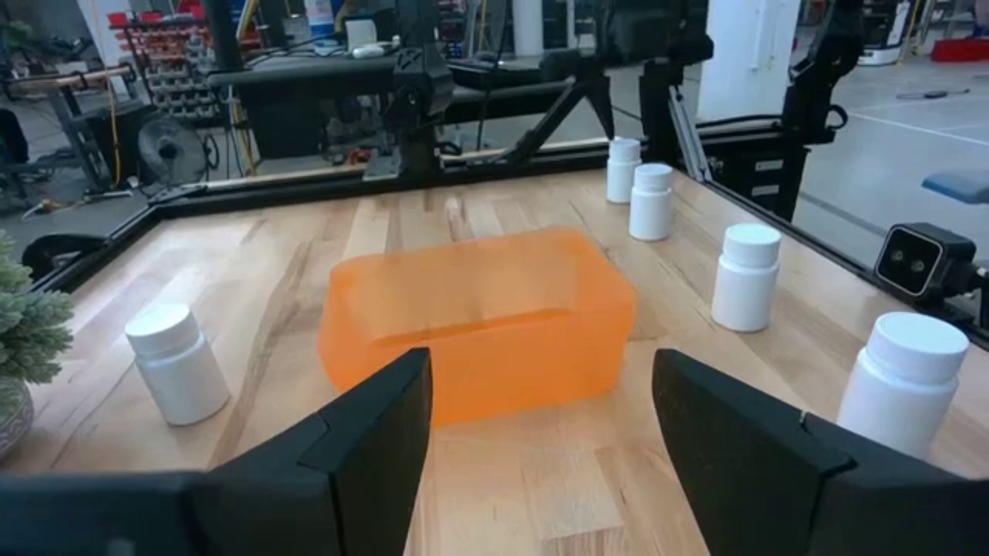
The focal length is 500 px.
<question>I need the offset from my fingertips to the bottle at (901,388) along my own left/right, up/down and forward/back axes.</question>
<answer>Right: 0.192 m, down: 0.079 m, forward: 0.121 m</answer>
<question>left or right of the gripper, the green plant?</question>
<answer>Left</answer>
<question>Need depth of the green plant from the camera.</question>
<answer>0.305 m</answer>
